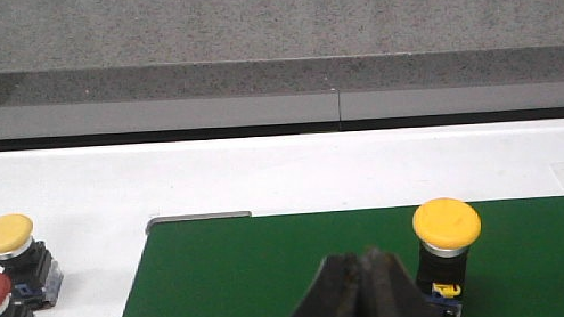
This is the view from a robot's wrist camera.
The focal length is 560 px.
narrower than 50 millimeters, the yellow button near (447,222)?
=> Yes
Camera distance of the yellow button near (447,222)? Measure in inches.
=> 12.9 inches
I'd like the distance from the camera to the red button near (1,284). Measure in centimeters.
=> 37.9 centimeters
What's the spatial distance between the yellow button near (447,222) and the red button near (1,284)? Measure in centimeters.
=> 29.9 centimeters
